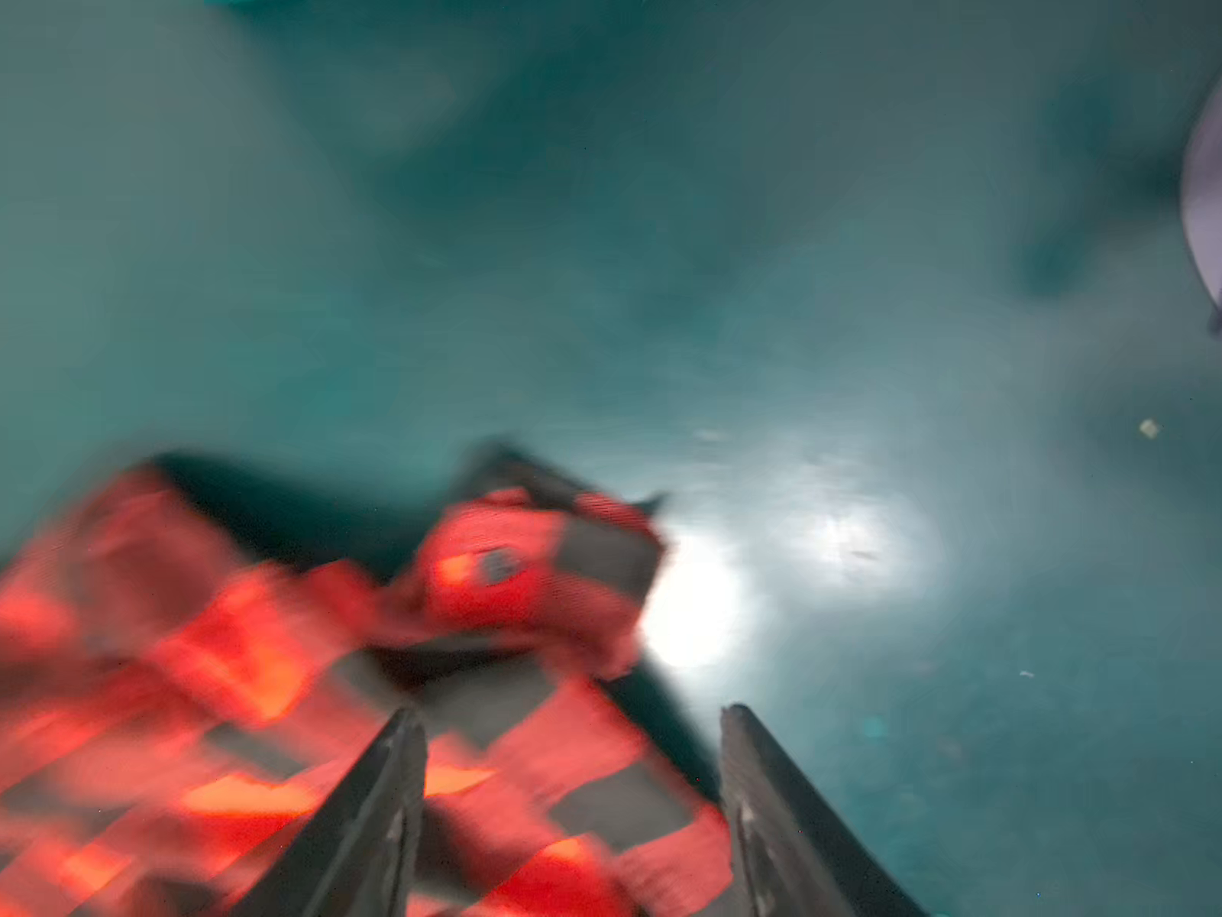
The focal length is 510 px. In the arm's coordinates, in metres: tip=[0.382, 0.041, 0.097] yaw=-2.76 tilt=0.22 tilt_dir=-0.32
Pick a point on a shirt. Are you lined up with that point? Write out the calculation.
Shirt: at (511, 570)
Where the gripper would land: (585, 542)
Offset right in the picture ≈ -0.023 m
Offset up in the picture ≈ -0.008 m
Picture right, in the arm's axes = (cos(yaw), sin(yaw)) = (cos(-2.76), sin(-2.76)) = (-0.928, -0.372)
Picture up, in the arm's axes = (-sin(yaw), cos(yaw)) = (0.372, -0.928)
Move = offset right · picture right + offset up · picture up = -0.023 · (-0.928, -0.372) + (-0.008) · (0.372, -0.928) = (0.018, 0.016) m
Target = tip + move = (0.382, 0.041) + (0.018, 0.016) = (0.400, 0.057) m
Distance to move = √(0.018² + 0.016²) = 0.024 m
Lined up (within 0.02 m)? 0.024 ≥ 0.02, so no
